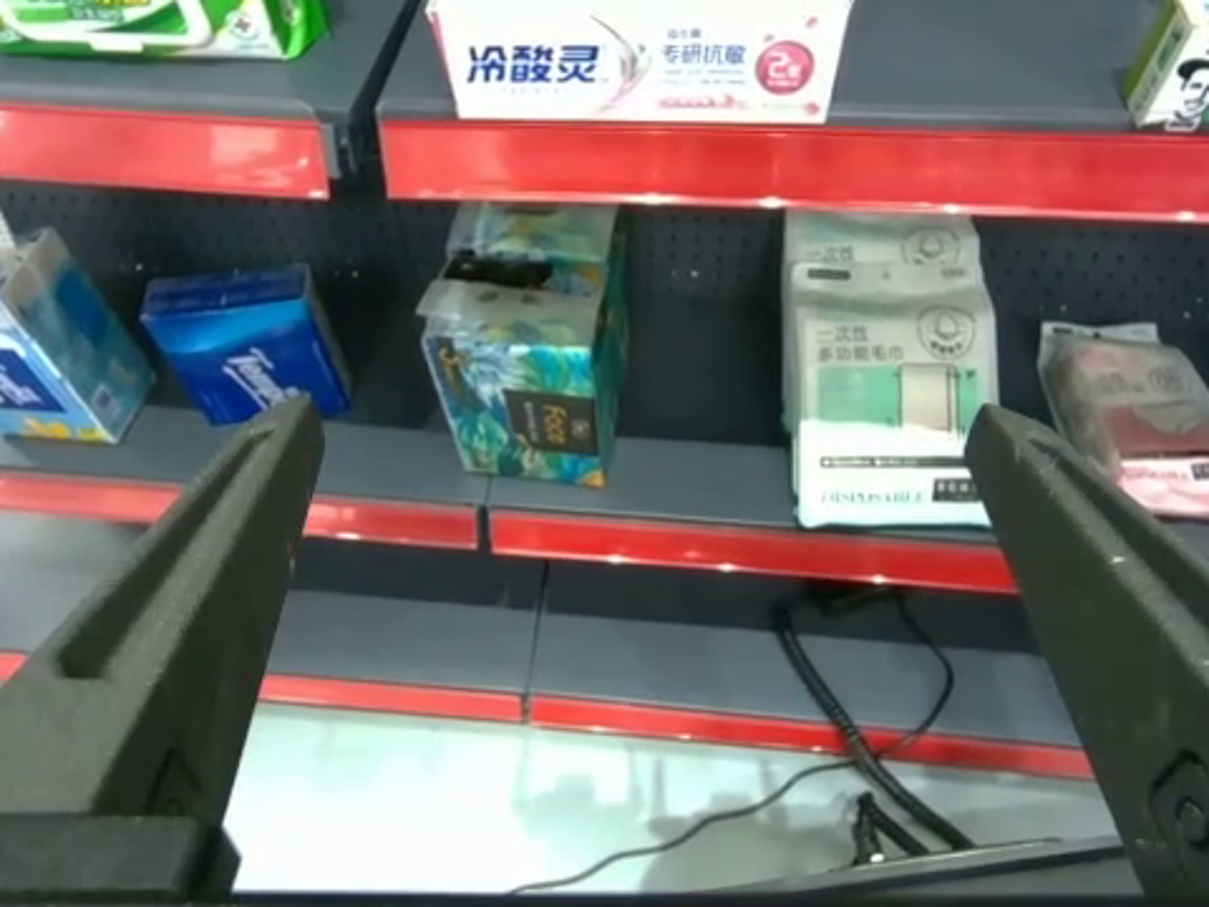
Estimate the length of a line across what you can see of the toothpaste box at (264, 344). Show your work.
Actual size: about 14.8 cm
Endpoints: (166, 355), (334, 337)
Size in pixels = sqrt((334 - 166)^2 + (355 - 337)^2) = 169 px
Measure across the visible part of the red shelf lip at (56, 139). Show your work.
Actual size: about 4.1 cm
Endpoints: (54, 179), (58, 106)
Size in pixels = sqrt((58 - 54)^2 + (179 - 106)^2) = 73 px
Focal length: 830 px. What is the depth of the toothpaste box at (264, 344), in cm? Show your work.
Distance = focal length * actual size / size in pixels = 830 * 14.8 / 169 = 72.7 cm
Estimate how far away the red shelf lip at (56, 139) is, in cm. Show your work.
Distance = focal length * actual size / size in pixels = 830 * 4.1 / 73 = 46.6 cm
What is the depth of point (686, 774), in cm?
110.7
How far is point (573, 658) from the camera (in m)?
1.078
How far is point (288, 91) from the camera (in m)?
0.440
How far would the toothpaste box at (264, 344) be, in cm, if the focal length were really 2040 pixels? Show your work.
Distance = focal length * actual size / size in pixels = 2040 * 14.8 / 169 = 178.7 cm
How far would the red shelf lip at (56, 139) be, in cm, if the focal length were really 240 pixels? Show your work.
Distance = focal length * actual size / size in pixels = 240 * 4.1 / 73 = 13.5 cm
